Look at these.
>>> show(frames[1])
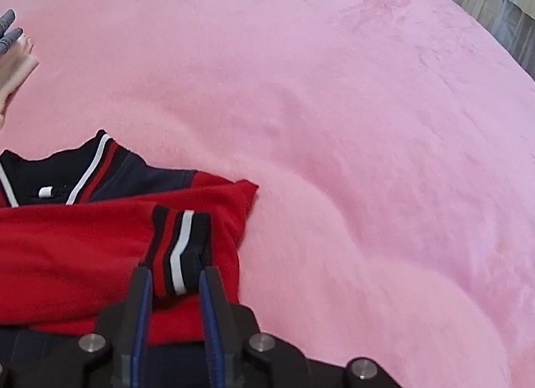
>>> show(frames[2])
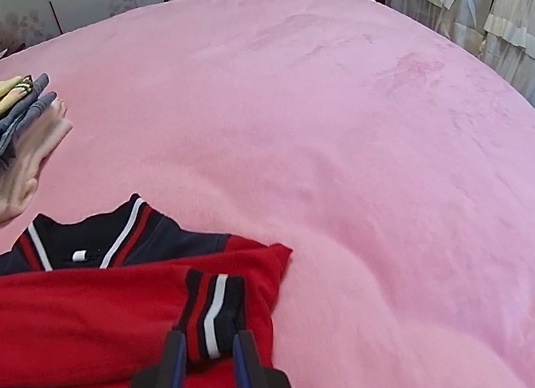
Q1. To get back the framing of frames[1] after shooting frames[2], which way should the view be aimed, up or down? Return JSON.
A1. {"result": "down"}

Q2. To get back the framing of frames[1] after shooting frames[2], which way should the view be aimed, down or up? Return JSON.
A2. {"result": "down"}

